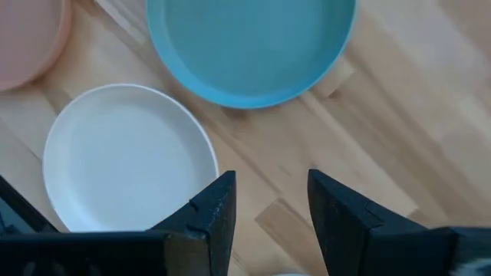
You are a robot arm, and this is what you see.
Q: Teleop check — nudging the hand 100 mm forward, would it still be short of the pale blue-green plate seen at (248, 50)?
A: yes
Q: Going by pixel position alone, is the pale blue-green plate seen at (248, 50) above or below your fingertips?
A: above
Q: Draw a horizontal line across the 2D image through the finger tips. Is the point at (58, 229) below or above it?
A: below
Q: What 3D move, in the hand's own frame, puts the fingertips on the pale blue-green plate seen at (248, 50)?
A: 1.2 cm left, 5.0 cm up and 15.8 cm forward
